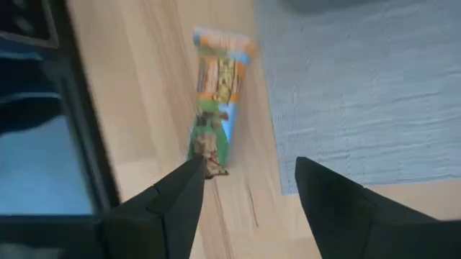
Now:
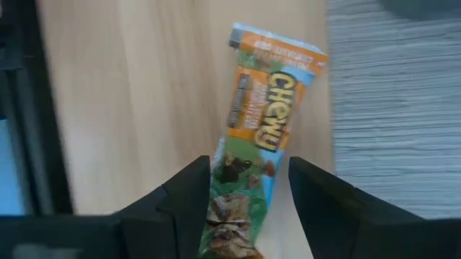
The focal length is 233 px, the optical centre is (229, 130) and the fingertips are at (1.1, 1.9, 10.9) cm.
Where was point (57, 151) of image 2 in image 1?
[99, 140]
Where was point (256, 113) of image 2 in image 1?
[213, 82]
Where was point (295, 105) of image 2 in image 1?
[236, 76]
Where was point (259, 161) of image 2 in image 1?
[218, 112]
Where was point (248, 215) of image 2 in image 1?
[216, 146]
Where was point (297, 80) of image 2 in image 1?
[236, 60]
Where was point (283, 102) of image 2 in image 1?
[229, 74]
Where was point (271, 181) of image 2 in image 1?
[228, 124]
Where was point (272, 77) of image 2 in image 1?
[220, 62]
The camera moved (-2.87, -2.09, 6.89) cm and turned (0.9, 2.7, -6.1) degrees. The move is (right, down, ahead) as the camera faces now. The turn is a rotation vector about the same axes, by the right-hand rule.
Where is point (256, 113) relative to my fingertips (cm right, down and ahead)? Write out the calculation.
Match in image 1: (213, 82)
Lens distortion: small
Corrected for the turn = (213, 82) rotated by (-0.9, -2.7, 6.1) degrees = (207, 84)
Parallax in x = 207 − 256 = -49 px
Pixels from centre = 207 − 229 = -22 px
Depth = (focal length × move right − pixels from centre × move ahead) ÷ parallax = (233 × (-2.87) − (-22) × 6.89) ÷ (-49) = (-668.71 − (-151.58)) ÷ (-49) = -517.13 ÷ (-49) = 10.6 cm
Right of the camera = (x − centre x) × depth ÷ focal length = (256 − 229) × 10.6 ÷ 233 = 1.2 cm
Down from the camera = (y − centre y) × depth ÷ focal length = (113 − 130) × 10.6 ÷ 233 = -0.8 cm
From the fingertips = (right, down, depth) − fingertips = (1.2, -0.8, 10.6) − (1.1, 1.9, 10.9) = (0.1, -2.7, -0.3) cm
Between the fingers? no
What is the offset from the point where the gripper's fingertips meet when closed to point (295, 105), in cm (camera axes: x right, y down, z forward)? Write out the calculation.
Match in image 1: (236, 76)
Lens distortion: small
Corrected for the turn = (236, 76) rotated by (-0.9, -2.7, 6.1) degrees = (231, 80)
Parallax in x = 231 − 295 = -64 px
Pixels from centre = 231 − 229 = 2 px
Depth = (focal length × move right − pixels from centre × move ahead) ÷ parallax = (233 × (-2.87) − 2 × 6.89) ÷ (-64) = (-668.71 − 13.78) ÷ (-64) = -682.49 ÷ (-64) = 10.7 cm
Right of the camera = (x − centre x) × depth ÷ focal length = (295 − 229) × 10.7 ÷ 233 = 3.0 cm
Down from the camera = (y − centre y) × depth ÷ focal length = (105 − 130) × 10.7 ÷ 233 = -1.1 cm
From the fingertips = (right, down, depth) − fingertips = (3.0, -1.1, 10.7) − (1.1, 1.9, 10.9) = (1.9, -3.0, -0.2) cm
Between the fingers? no
